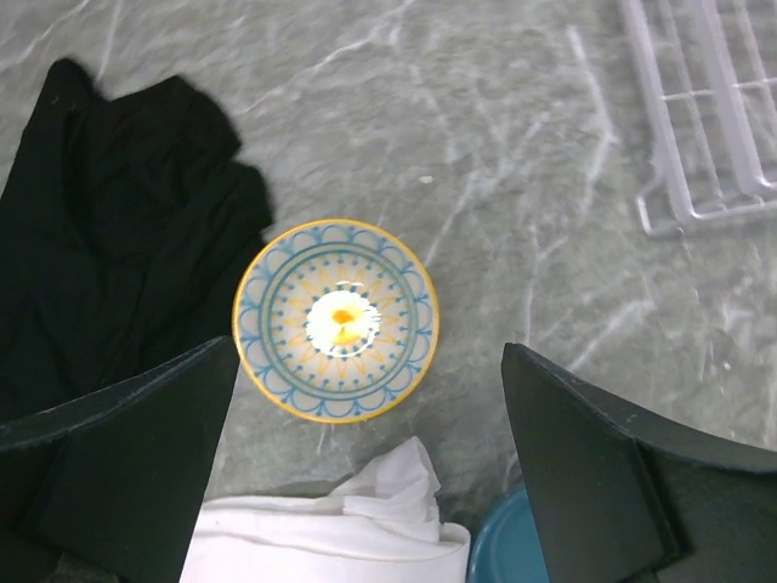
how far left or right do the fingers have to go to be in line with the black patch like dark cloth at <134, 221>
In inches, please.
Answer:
6.6 in left
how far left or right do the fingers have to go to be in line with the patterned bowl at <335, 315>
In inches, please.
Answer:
1.2 in left
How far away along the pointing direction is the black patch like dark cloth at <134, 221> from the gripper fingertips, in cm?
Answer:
16.0 cm
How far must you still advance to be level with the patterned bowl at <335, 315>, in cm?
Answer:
11.7 cm
